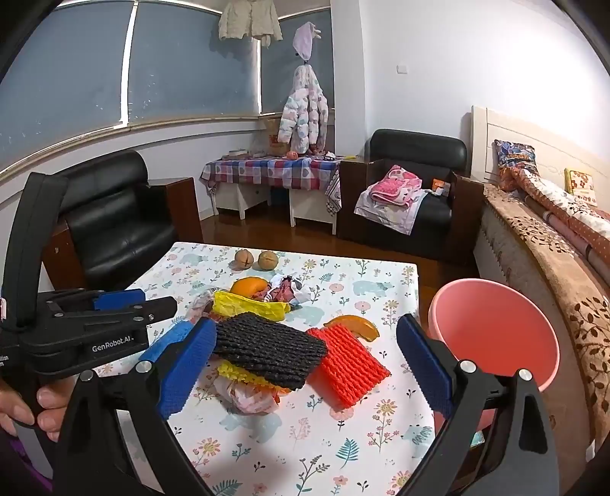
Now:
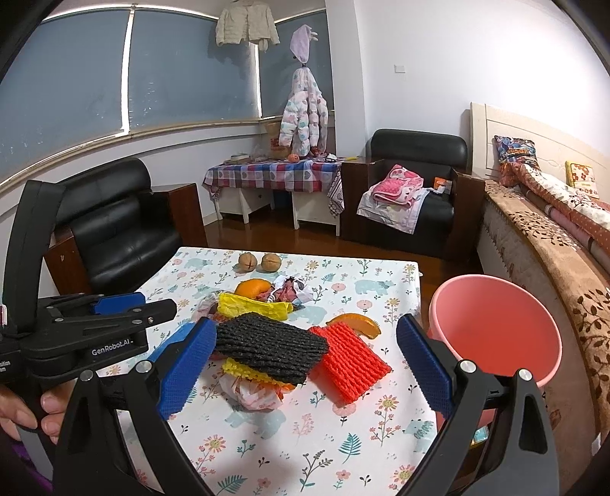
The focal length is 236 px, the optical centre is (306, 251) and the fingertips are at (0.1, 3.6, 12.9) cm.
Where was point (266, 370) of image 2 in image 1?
[264, 374]
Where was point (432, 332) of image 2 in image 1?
[431, 334]
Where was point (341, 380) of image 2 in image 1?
[339, 384]
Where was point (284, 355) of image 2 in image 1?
[282, 359]
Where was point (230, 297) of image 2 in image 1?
[225, 295]
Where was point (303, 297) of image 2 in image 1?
[301, 297]
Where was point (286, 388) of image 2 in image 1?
[282, 391]
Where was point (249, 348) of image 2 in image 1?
[246, 351]
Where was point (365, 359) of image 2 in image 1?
[363, 363]
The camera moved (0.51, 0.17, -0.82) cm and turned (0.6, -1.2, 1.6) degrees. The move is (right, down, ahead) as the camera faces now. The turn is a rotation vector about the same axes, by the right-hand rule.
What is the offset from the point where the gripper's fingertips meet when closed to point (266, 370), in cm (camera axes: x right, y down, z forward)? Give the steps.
In image 1: (264, 374)
Lens distortion: too large to triangulate
Depth ≈ 16.3 cm
Right of the camera ≈ -3.0 cm
Down from the camera ≈ 9.1 cm
Offset = (right, down, depth) - fingertips = (-3.0, 9.1, 16.3) - (0.1, 3.6, 12.9) = (-3.1, 5.5, 3.4) cm
Is that point where the fingertips would close? no
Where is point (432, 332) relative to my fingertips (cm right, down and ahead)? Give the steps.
In image 1: (431, 334)
Lens distortion: too large to triangulate
Depth ≈ 23.5 cm
Right of the camera ≈ 14.7 cm
Down from the camera ≈ 9.5 cm
Offset = (right, down, depth) - fingertips = (14.7, 9.5, 23.5) - (0.1, 3.6, 12.9) = (14.6, 5.9, 10.6) cm
Is that point where the fingertips would close? no
